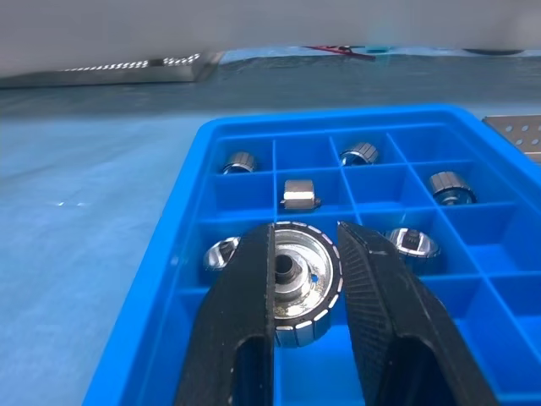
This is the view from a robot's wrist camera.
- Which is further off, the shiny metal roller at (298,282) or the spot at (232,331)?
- The shiny metal roller at (298,282).
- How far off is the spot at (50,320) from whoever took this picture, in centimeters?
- 20.3 cm.
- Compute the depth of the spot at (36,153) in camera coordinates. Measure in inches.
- 16.2 in.
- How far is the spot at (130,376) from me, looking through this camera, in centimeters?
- 11.9 cm.
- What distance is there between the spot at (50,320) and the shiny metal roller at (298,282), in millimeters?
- 186 mm.
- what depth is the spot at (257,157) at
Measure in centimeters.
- 29.3 cm.
